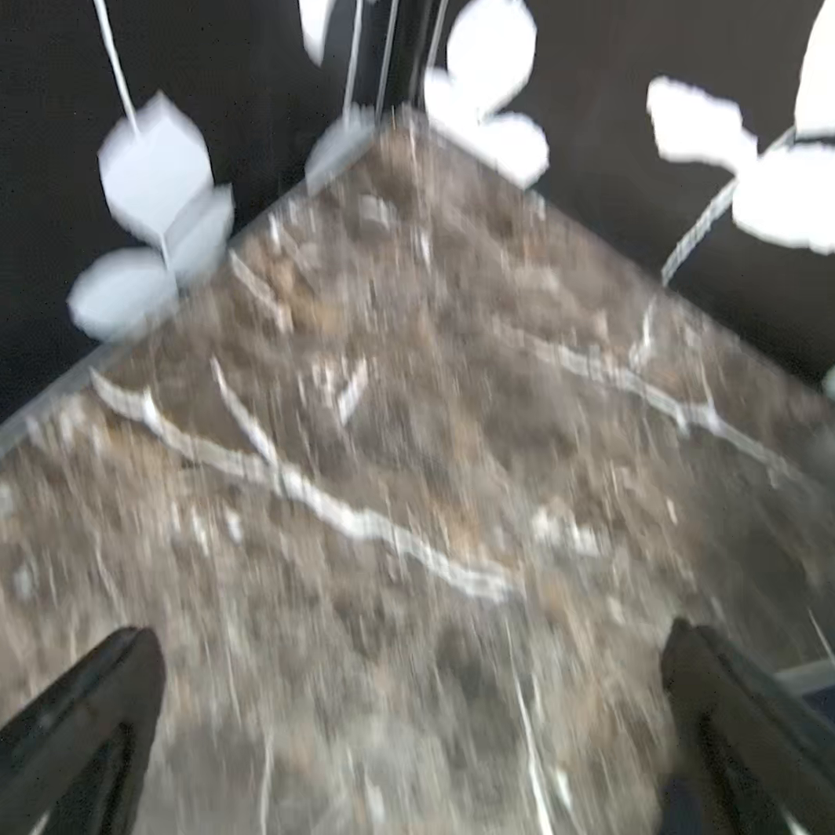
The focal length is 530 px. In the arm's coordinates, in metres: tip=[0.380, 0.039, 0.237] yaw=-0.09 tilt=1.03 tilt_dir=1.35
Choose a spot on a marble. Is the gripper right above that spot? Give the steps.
Marble: at (412, 477)
Going straight down, the gripper lands at: (323, 678)
Gap right in the image ≈ 0.047 m
Gap up in the image ≈ 0.105 m
Image right, in the arm's axes = (cos(yaw), sin(yaw)) = (cos(-0.09), sin(-0.09)) = (0.996, -0.090)
Image up, in the arm's axes = (-sin(yaw), cos(yaw)) = (0.090, 0.996)
Move = gap right * image right + gap up * image up = 0.047 * (0.996, -0.090) + 0.105 * (0.090, 0.996) = (0.056, 0.100) m
New position = tip + move = (0.380, 0.039) + (0.056, 0.100) = (0.436, 0.139) m
Length of the move = sqrt(0.056^2 + 0.100^2) = 0.115 m
Lined up (within 0.02 m)? 0.115 >= 0.02, so no
